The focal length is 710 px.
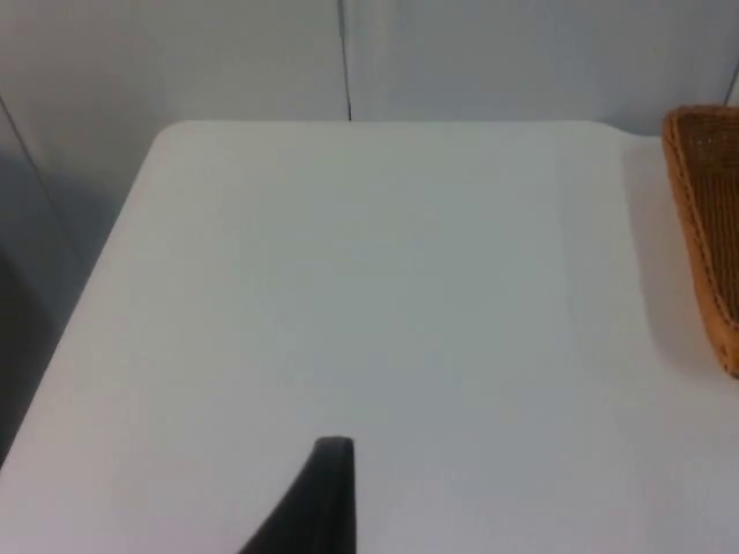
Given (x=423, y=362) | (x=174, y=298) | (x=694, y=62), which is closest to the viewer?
(x=423, y=362)

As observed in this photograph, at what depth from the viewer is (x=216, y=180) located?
72.6 centimetres

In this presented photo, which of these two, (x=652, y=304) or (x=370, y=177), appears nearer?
(x=652, y=304)

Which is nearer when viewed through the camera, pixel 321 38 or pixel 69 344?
pixel 69 344

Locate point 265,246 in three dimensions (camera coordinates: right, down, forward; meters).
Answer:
(-0.101, -0.040, 0.655)

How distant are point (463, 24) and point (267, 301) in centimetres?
33.7

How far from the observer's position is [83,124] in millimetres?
813

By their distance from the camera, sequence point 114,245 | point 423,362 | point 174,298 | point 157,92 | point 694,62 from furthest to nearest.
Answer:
point 157,92 > point 694,62 > point 114,245 > point 174,298 > point 423,362

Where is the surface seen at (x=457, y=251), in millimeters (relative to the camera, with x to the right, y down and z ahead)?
(76, -35, 643)

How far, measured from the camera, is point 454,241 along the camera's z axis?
0.651m

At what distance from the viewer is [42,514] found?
48.3 centimetres

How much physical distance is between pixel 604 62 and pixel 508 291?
11.08 inches

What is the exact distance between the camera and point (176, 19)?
712 millimetres

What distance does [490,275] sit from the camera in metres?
0.620

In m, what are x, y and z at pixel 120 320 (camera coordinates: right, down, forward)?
(-0.214, 0.026, 0.600)

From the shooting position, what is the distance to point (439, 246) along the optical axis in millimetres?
647

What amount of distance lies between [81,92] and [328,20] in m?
0.291

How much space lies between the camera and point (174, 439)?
519mm

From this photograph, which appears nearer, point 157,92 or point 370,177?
point 370,177

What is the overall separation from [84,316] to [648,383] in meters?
0.459

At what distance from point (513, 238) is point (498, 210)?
0.040m

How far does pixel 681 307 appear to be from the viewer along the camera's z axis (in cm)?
58.7

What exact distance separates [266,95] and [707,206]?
0.457 m
